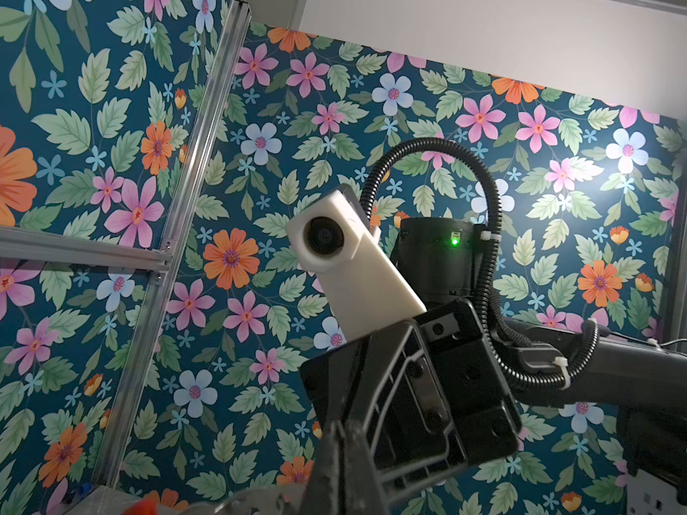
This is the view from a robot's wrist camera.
Which is further into the scene, pixel (457, 46) or pixel (90, 90)? -> pixel (457, 46)
Report the depth value at pixel (174, 240). Measure in inches. -> 26.7
Say which is nearer to the lens: pixel (93, 360) or pixel (205, 297). -> pixel (93, 360)
Need to know if pixel (619, 66) is further from the camera than pixel (163, 55). Answer yes or no. -> Yes.
